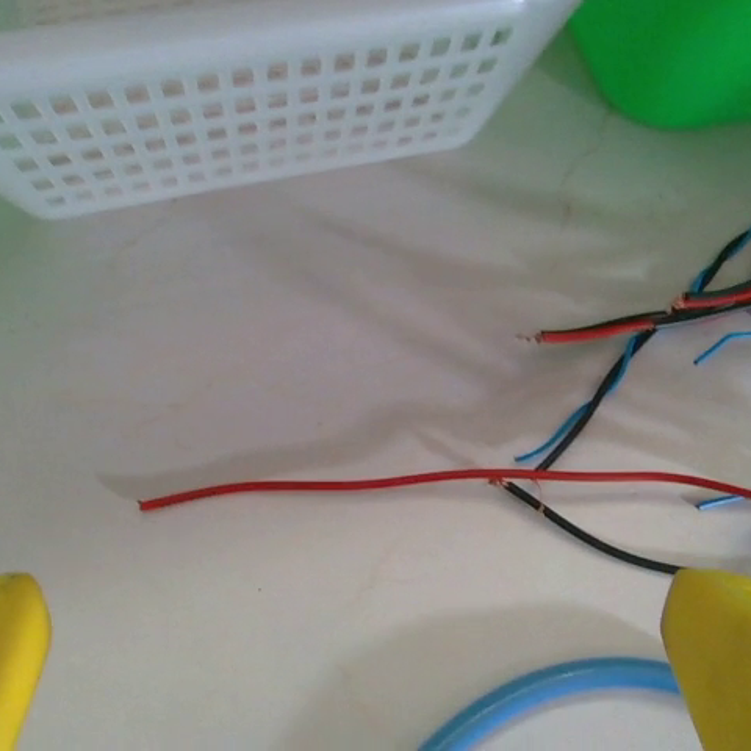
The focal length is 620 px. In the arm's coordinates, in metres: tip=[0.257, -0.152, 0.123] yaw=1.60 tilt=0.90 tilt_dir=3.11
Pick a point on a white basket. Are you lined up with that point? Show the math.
White basket: at (77, 105)
Spot straight below the gripper: (329, 639)
Error right in the picture: about -0.073 m
Error up in the picture: about 0.130 m
Picture right, in the arm's axes = (cos(yaw), sin(yaw)) = (cos(1.60), sin(1.60)) = (-0.029, 1.000)
Picture up, in the arm's axes = (-sin(yaw), cos(yaw)) = (-1.000, -0.029)
Move = error right * picture right + error up * picture up = -0.073 * (-0.029, 1.000) + 0.130 * (-1.000, -0.029) = (-0.128, -0.077) m
Goal = tip + move = (0.257, -0.152) + (-0.128, -0.077) = (0.129, -0.229) m
Distance to move = sqrt((-0.128)^2 + (-0.077)^2) = 0.149 m
Lined up (within 0.02 m)? 0.149 >= 0.02, so no
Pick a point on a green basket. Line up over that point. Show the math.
Green basket: at (678, 63)
Spot straight below the gripper: (329, 639)
Error right in the picture: about 0.134 m
Error up in the picture: about 0.205 m
Picture right, in the arm's axes = (cos(yaw), sin(yaw)) = (cos(1.60), sin(1.60)) = (-0.029, 1.000)
Picture up, in the arm's axes = (-sin(yaw), cos(yaw)) = (-1.000, -0.029)
Move = error right * picture right + error up * picture up = 0.134 * (-0.029, 1.000) + 0.205 * (-1.000, -0.029) = (-0.209, 0.128) m
Goal = tip + move = (0.257, -0.152) + (-0.209, 0.128) = (0.048, -0.024) m
Distance to move = sqrt((-0.209)^2 + 0.128^2) = 0.245 m
Lined up before the move (within 0.02 m)? 0.245 >= 0.02, so no
